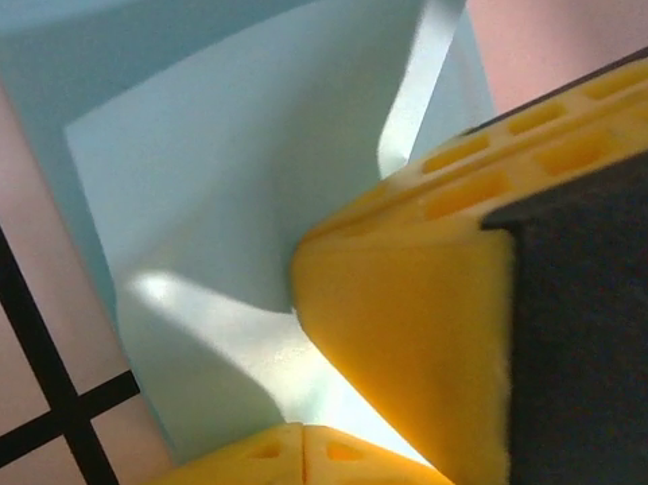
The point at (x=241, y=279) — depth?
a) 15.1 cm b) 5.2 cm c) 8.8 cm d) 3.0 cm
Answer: c) 8.8 cm
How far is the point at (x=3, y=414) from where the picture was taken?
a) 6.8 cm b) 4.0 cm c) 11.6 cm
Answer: a) 6.8 cm
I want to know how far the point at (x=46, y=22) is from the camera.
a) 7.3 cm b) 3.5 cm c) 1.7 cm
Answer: a) 7.3 cm
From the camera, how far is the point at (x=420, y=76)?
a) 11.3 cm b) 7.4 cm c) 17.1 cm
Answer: a) 11.3 cm
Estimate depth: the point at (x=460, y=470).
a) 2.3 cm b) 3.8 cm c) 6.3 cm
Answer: c) 6.3 cm
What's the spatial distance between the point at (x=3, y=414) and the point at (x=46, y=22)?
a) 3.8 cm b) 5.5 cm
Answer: b) 5.5 cm
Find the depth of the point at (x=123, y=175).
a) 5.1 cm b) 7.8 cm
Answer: b) 7.8 cm
